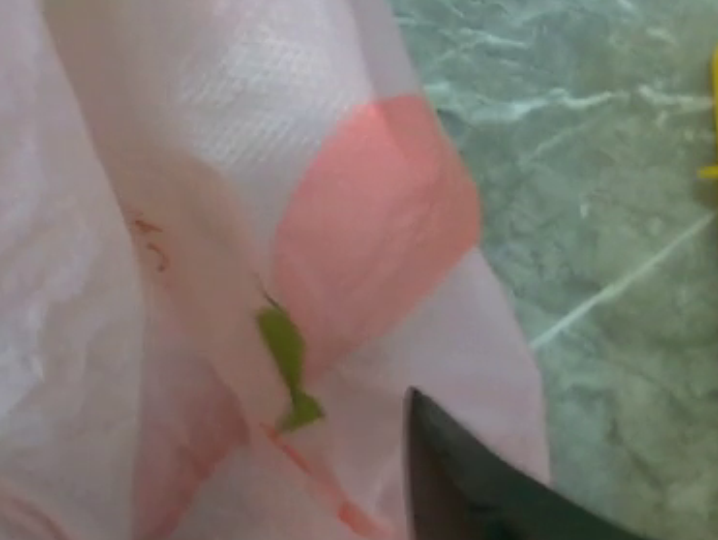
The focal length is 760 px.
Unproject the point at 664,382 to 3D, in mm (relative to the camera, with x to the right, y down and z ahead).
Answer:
(91, 34, 230)

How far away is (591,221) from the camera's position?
223 mm

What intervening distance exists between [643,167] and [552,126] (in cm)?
2.9

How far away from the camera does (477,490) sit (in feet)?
0.31

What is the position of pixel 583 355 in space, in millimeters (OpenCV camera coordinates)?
(65, 25, 227)

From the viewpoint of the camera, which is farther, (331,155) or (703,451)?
(703,451)

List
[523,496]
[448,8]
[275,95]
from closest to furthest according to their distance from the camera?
[523,496], [275,95], [448,8]

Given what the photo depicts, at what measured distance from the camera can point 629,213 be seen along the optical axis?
22.4 centimetres

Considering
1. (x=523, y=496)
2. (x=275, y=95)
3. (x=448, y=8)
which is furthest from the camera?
(x=448, y=8)

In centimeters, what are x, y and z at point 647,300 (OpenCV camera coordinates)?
(8.4, 0.9, 22.7)

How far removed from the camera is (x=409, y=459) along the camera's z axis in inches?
5.70

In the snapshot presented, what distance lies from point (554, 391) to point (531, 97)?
8.5 cm

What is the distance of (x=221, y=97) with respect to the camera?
173 millimetres

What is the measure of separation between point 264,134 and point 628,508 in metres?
0.16

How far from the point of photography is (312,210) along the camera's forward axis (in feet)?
0.57

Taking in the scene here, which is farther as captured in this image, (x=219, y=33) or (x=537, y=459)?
(x=537, y=459)

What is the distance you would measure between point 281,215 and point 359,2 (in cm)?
6.3

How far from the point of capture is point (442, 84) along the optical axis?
214 millimetres

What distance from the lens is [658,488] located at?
0.766 ft

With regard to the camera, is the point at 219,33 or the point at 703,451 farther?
the point at 703,451

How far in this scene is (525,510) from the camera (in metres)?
0.09

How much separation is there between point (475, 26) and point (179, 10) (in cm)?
8.2
